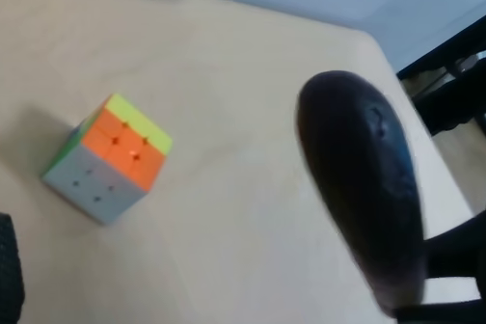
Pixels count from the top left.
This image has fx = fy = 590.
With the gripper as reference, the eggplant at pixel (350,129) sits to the right.
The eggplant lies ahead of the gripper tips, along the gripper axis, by 0.104 m.
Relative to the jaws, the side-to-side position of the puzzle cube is 0.081 m to the left.
